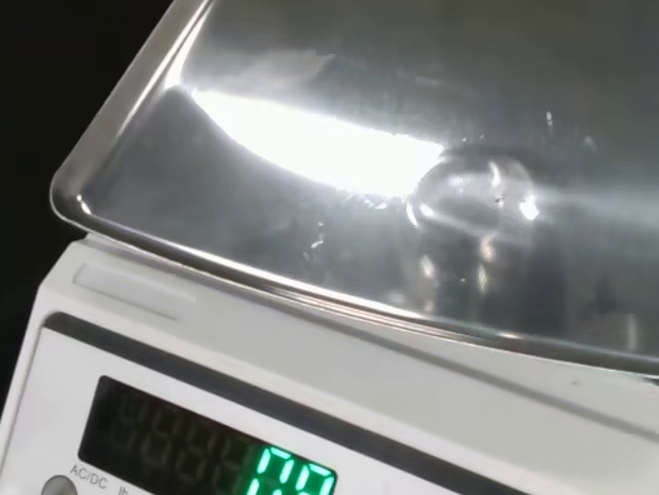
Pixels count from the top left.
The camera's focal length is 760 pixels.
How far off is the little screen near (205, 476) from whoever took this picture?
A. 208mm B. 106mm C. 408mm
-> A. 208mm
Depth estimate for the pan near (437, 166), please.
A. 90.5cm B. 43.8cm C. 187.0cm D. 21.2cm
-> D. 21.2cm
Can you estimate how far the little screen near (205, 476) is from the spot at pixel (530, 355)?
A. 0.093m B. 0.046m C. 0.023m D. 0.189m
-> A. 0.093m
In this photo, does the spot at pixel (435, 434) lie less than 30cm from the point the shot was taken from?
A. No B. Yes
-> B. Yes
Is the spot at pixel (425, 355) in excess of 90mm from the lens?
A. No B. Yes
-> B. Yes
